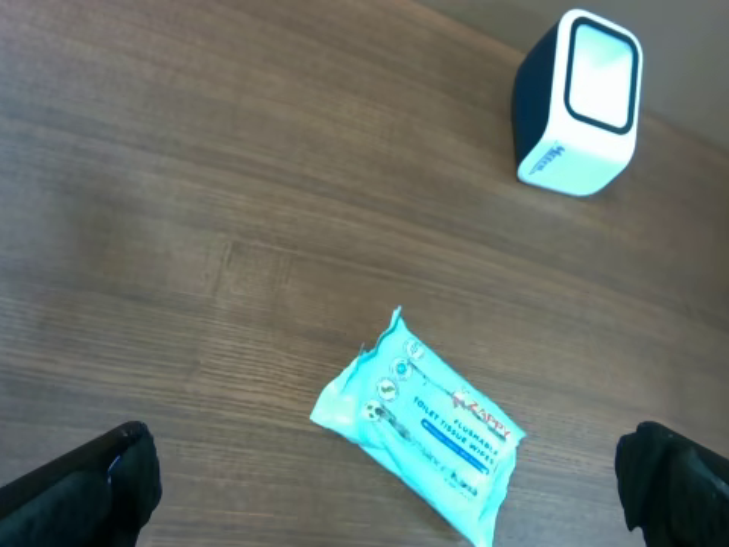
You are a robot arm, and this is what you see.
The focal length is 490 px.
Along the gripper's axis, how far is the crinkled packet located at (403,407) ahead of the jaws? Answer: 14.8 cm
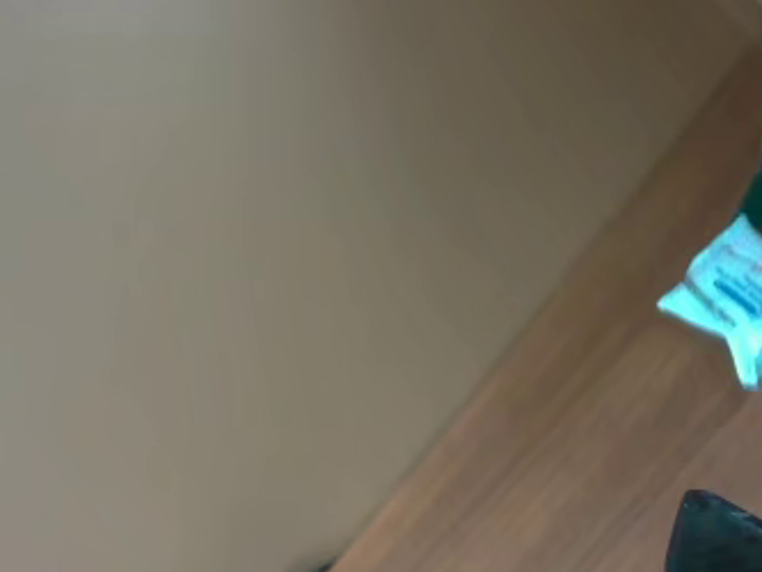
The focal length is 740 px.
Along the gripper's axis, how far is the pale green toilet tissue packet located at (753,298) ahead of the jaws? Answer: 32.9 cm
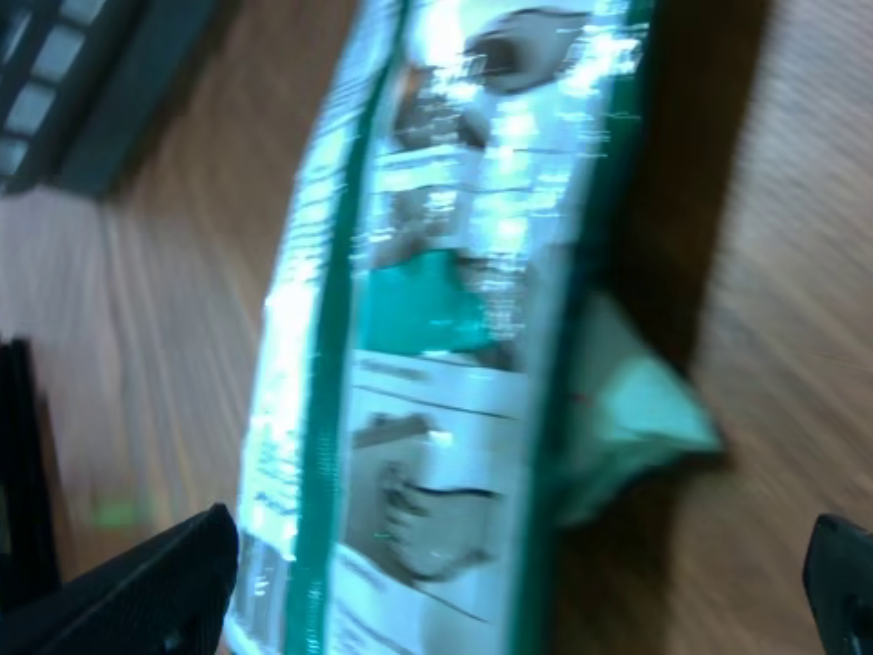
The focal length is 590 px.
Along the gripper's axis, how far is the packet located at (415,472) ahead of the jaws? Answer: 2.8 cm
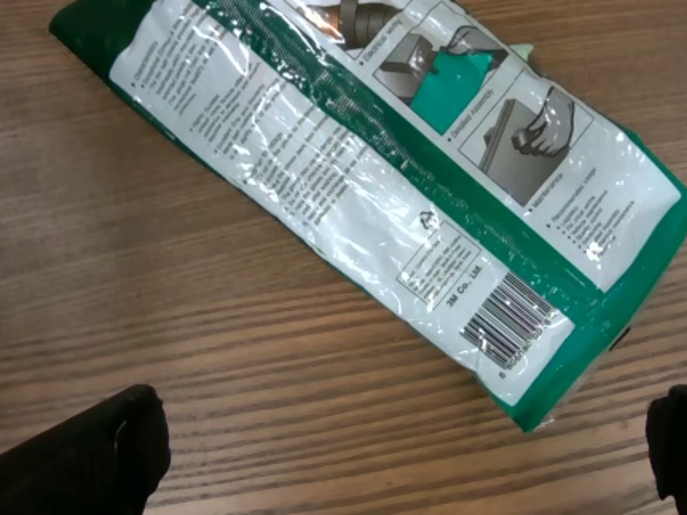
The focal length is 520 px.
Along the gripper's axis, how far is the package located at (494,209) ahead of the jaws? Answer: 13.5 cm
